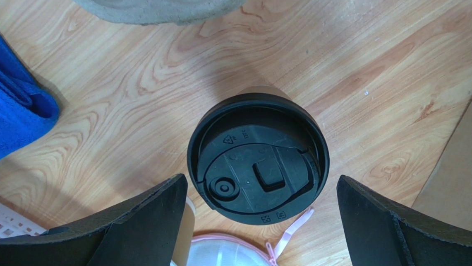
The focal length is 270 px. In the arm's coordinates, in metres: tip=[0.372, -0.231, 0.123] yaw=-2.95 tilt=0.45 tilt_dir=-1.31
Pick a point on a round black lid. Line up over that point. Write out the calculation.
Round black lid: pixel (258, 158)
Going straight down, the gripper lands at: (262, 174)
Gap right in the image ≈ -0.002 m
Gap up in the image ≈ 0.011 m
Image right, in the arm's axes = (cos(yaw), sin(yaw)) = (cos(-2.95), sin(-2.95)) = (-0.982, -0.190)
Image up, in the arm's axes = (-sin(yaw), cos(yaw)) = (0.190, -0.982)
Move = gap right × image right + gap up × image up = -0.002 × (-0.982, -0.190) + 0.011 × (0.190, -0.982) = (0.004, -0.010) m
New position = tip + move = (0.372, -0.231) + (0.004, -0.010) = (0.376, -0.241) m
Distance to move = √(0.004² + (-0.010)²) = 0.011 m
Lined up before the move (within 0.02 m)? 0.011 < 0.02, so yes
